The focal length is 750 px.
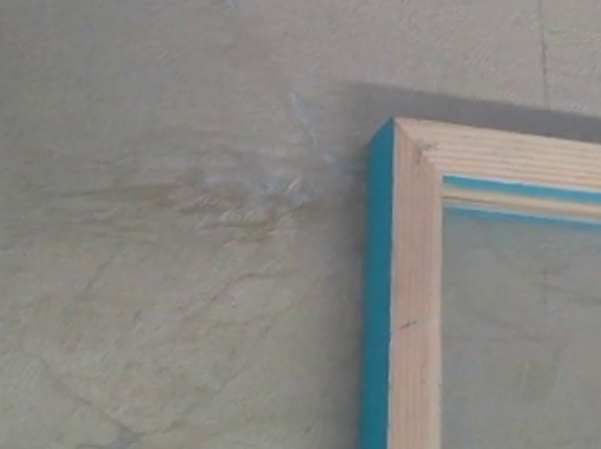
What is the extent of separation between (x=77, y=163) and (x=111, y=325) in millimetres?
45

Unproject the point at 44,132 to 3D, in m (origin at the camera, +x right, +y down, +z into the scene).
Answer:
(-0.069, -0.025, 0.199)

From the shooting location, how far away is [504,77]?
0.778ft

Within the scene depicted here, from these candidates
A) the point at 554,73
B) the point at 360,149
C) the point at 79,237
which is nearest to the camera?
the point at 79,237

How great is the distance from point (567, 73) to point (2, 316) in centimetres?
18.5

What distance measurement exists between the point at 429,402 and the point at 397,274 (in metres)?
0.033

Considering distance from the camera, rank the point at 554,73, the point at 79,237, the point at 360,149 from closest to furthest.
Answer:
the point at 79,237 < the point at 360,149 < the point at 554,73

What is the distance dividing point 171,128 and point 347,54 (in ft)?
0.193

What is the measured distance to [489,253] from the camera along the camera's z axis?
220 mm

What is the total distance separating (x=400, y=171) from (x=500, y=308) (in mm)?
52

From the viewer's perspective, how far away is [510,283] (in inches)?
8.69

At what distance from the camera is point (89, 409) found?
0.186 meters

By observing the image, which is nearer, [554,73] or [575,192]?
[575,192]

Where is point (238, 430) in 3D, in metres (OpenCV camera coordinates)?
(-0.016, 0.053, 0.193)

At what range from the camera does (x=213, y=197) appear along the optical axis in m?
0.206

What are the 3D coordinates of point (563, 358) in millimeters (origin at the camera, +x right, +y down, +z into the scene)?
(76, 39, 219)

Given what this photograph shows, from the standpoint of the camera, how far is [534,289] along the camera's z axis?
222 mm

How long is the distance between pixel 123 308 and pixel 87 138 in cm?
4.8

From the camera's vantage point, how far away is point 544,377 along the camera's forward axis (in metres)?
0.216

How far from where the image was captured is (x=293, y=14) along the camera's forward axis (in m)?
0.225

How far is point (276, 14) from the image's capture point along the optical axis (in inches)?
8.80

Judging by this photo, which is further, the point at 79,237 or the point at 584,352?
the point at 584,352
